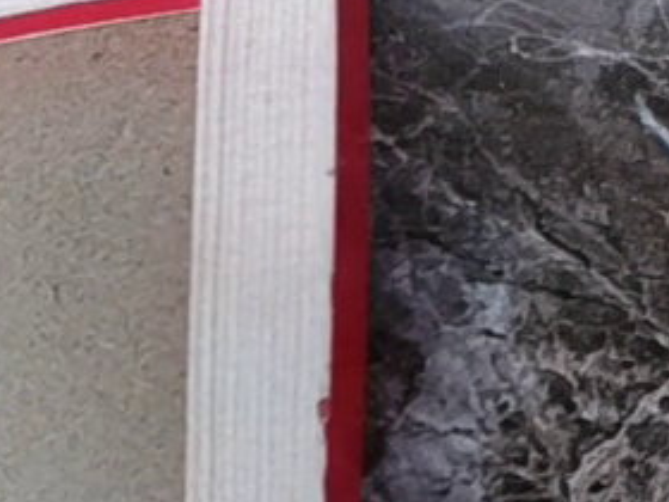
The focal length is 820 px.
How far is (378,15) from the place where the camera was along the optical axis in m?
0.107

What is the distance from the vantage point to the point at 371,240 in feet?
0.339

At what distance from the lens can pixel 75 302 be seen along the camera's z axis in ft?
0.349

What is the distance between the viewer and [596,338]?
96 millimetres

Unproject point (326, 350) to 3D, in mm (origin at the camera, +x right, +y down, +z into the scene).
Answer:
(-1, 11, 88)

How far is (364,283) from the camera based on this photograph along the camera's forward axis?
0.322 feet

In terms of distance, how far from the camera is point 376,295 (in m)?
0.102

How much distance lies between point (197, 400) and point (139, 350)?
1.7 centimetres

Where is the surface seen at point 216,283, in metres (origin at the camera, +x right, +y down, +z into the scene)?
(-0.013, 0.004, 0.092)

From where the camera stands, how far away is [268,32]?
94 mm

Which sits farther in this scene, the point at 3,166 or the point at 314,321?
the point at 3,166

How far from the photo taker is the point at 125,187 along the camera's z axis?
107mm

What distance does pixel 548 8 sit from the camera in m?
0.102

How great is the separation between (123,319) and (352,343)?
3.2 centimetres

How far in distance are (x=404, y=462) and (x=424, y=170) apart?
3.6cm

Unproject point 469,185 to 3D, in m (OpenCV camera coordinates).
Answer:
(0.017, -0.008, 0.102)

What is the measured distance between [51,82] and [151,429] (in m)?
0.051

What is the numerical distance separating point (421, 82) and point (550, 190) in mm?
21

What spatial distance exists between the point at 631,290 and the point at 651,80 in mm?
27
